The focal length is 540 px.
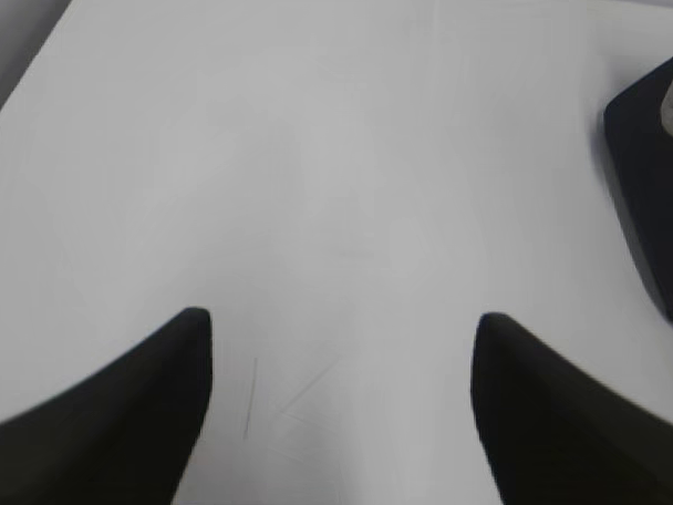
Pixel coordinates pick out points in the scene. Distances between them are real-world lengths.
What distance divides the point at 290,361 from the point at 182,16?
0.42 meters

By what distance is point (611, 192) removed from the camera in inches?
18.51

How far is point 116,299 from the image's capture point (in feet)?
1.26

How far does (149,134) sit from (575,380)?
0.46 m

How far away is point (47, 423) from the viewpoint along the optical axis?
0.08 metres

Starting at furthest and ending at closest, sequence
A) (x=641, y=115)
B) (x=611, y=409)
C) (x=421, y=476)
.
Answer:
(x=641, y=115) → (x=421, y=476) → (x=611, y=409)

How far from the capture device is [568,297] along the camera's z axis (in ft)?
1.34

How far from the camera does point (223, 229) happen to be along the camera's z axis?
426 mm

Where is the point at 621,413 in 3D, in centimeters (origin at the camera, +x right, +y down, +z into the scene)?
(4.1, 2.3, 8.0)

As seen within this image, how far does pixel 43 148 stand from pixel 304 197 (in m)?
0.23

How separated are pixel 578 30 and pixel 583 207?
271 mm

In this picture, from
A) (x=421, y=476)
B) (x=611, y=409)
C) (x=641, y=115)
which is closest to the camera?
(x=611, y=409)

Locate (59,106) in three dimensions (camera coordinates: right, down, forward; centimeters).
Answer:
(-25.0, -13.2, 49.2)

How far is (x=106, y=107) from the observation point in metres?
0.49

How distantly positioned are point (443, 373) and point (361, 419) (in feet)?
0.21

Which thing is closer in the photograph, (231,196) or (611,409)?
(611,409)

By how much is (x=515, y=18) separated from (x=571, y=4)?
8.3cm

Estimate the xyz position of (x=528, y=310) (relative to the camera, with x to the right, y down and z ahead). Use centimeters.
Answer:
(14.0, 4.2, 40.0)

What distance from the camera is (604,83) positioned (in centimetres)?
55.6

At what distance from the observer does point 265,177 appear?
460 millimetres

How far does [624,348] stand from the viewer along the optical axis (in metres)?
0.39

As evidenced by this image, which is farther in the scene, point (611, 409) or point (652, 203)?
point (652, 203)

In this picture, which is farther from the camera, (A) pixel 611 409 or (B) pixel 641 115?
(B) pixel 641 115
